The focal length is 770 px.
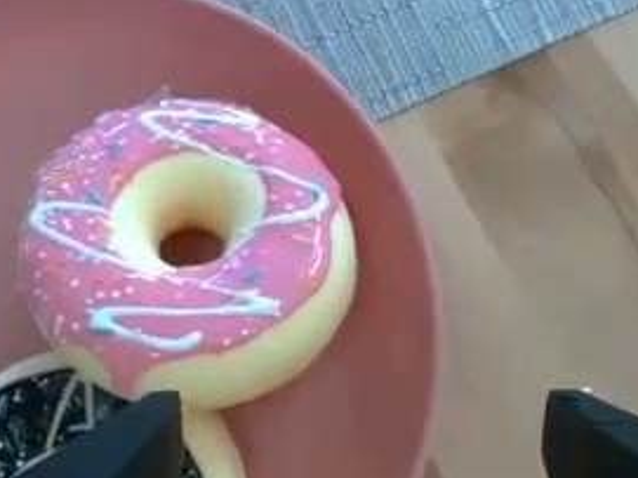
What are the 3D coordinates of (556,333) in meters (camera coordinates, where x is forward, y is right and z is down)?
(0.217, 0.067, 0.027)

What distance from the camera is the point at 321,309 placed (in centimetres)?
17.7

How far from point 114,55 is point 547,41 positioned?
12.8 cm

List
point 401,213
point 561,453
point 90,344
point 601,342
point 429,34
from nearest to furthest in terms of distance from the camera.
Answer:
point 561,453 → point 90,344 → point 401,213 → point 601,342 → point 429,34

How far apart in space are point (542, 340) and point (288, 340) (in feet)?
0.274

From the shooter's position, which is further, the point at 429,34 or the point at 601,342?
the point at 429,34

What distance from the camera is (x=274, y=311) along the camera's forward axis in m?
0.170

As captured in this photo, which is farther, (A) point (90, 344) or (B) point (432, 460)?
(B) point (432, 460)

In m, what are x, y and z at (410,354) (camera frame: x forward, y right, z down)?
(0.190, 0.023, 0.029)

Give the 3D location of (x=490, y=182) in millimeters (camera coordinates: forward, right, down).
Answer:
(228, 50, -16)

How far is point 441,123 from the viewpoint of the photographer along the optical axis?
23.3 cm

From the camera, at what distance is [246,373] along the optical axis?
0.169m

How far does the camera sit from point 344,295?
18.4 cm

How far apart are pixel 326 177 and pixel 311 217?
0.051ft

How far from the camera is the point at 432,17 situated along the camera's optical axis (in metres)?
0.241

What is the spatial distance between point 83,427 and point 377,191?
94 mm

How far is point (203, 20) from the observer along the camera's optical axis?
212 mm

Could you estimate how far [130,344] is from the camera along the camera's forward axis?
6.44 inches

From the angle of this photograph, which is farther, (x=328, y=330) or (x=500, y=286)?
(x=500, y=286)

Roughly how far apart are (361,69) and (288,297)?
9.4 cm

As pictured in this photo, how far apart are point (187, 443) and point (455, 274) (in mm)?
91

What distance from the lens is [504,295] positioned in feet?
0.722

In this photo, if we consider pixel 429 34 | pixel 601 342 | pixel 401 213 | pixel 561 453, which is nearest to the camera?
pixel 561 453
